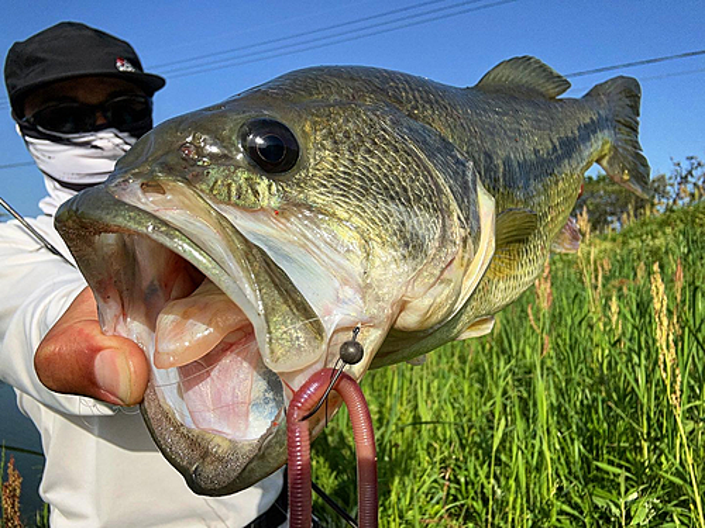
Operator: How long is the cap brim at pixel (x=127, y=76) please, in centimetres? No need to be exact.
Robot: 16cm.
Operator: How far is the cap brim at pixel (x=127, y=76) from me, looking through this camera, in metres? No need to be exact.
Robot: 0.99m.
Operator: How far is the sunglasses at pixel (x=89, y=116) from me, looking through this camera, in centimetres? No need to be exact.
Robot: 99cm.
